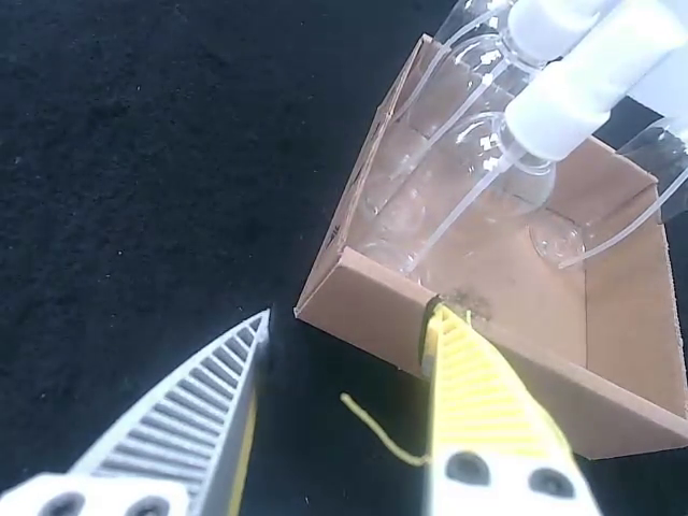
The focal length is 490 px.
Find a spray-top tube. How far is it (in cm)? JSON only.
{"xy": [570, 99], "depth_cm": 12.9}
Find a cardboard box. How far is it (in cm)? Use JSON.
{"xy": [588, 335], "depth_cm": 26.2}
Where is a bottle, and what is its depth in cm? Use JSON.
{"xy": [486, 176], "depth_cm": 15.8}
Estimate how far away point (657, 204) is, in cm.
25.0
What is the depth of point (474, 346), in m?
0.113
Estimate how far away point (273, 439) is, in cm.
17.7
